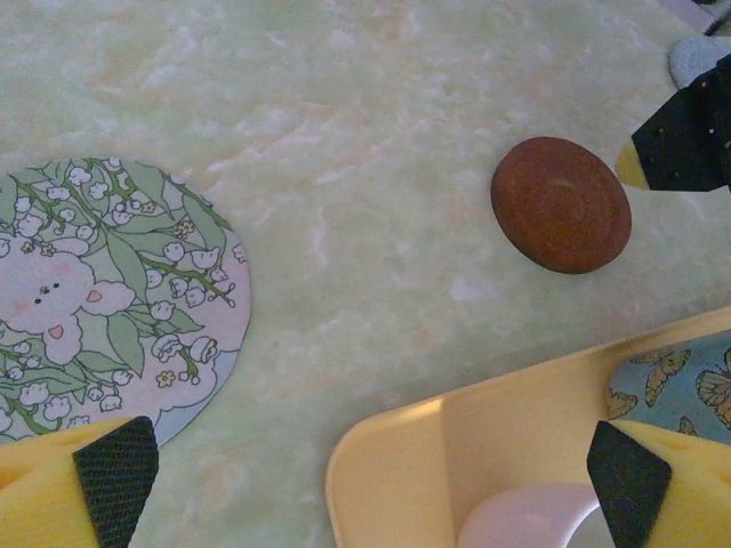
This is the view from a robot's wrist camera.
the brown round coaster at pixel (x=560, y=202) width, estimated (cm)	10.6
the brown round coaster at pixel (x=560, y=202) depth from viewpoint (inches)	12.8
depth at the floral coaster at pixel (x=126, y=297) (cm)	24.6
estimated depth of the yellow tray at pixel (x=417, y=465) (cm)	24.6
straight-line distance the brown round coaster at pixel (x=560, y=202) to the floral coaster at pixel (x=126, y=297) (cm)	29.2
